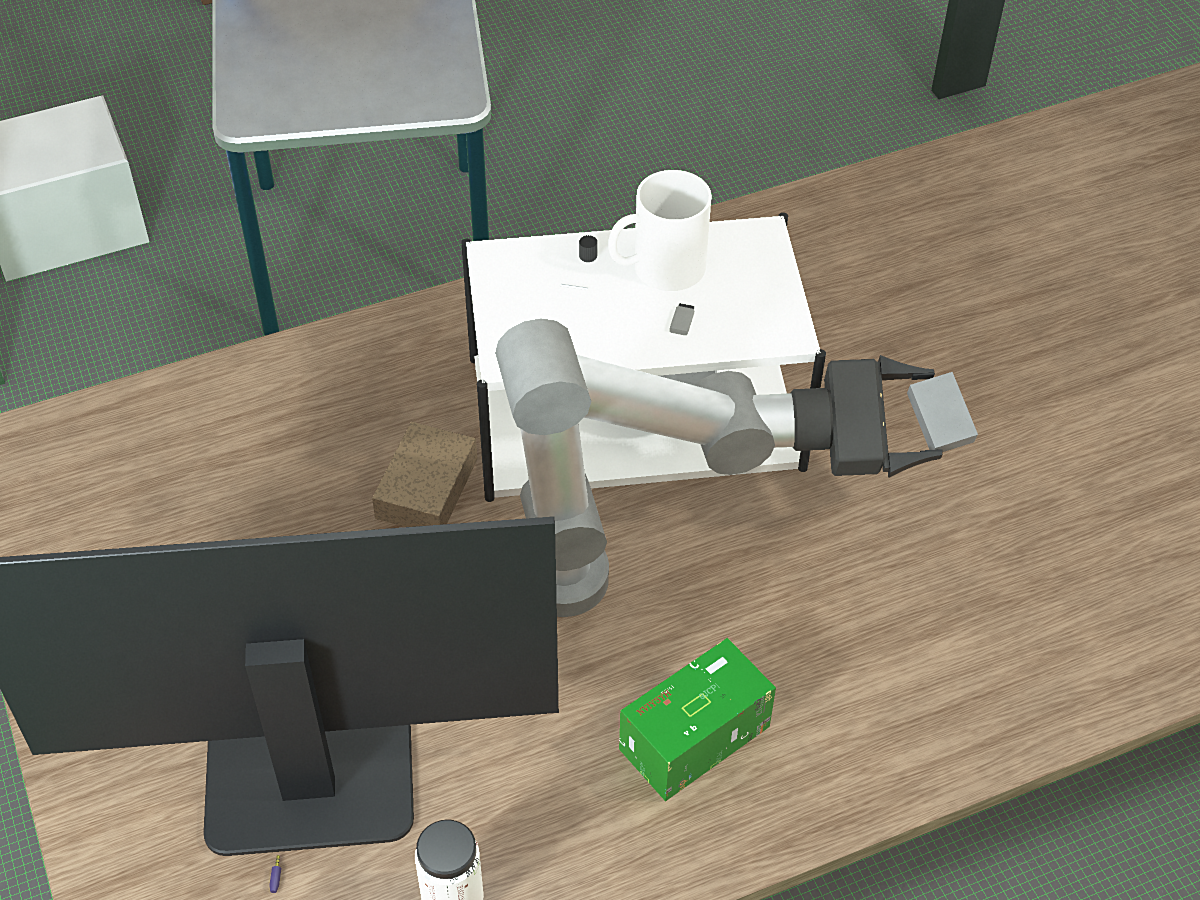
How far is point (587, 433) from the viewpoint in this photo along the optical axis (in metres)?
2.201

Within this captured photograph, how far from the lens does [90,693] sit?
1736 mm

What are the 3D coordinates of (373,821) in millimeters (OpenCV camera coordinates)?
(-239, 392, 1873)

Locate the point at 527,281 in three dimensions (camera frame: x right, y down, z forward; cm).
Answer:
(-8.5, -19.8, 208.8)

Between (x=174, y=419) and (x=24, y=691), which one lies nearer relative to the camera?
(x=24, y=691)

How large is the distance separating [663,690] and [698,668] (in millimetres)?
47

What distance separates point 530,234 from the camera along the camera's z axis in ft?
10.829

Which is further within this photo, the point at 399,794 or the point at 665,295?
the point at 665,295

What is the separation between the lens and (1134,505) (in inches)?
84.83

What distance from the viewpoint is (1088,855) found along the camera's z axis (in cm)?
252.5

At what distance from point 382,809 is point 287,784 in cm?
10.4

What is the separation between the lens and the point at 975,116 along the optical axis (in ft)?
11.542

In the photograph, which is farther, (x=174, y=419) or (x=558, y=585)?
(x=174, y=419)

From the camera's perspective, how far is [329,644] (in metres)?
1.710

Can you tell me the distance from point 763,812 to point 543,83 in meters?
2.038

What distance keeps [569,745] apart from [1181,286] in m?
1.074

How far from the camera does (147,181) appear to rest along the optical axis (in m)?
3.382
